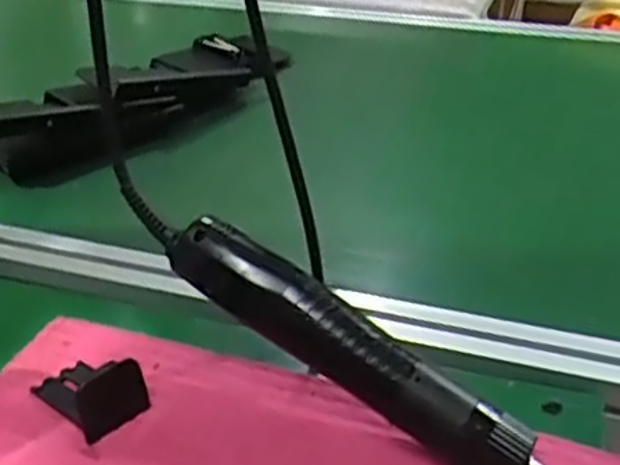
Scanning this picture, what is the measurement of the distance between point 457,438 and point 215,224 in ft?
0.514

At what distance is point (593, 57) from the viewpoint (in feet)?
3.293

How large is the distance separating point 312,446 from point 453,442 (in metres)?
0.067

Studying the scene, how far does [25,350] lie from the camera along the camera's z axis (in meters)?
0.457

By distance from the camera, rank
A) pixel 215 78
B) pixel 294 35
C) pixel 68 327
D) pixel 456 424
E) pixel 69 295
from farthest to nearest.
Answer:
pixel 294 35 → pixel 215 78 → pixel 69 295 → pixel 68 327 → pixel 456 424

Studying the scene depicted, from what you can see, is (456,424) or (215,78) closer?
(456,424)

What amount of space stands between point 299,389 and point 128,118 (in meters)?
0.349

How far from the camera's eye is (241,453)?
394mm

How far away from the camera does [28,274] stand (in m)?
0.544

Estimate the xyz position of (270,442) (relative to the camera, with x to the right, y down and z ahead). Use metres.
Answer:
(-0.019, 0.102, 0.400)

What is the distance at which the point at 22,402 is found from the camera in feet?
1.382

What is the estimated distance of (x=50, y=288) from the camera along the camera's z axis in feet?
1.750

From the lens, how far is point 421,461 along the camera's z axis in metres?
0.397

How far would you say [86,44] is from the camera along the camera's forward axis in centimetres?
122.7

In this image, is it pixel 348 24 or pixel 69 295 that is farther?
pixel 348 24

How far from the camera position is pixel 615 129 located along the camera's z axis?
32.40 inches

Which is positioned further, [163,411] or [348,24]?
[348,24]

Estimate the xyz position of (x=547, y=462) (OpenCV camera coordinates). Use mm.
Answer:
(113, 110, 400)

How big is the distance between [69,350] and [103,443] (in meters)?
0.082

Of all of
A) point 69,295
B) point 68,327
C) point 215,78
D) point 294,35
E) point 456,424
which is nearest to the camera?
point 456,424

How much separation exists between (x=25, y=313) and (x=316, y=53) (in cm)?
54.4

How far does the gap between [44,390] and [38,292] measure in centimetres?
11.5

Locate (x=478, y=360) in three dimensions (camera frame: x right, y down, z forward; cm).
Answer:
(9.6, 7.3, 47.9)
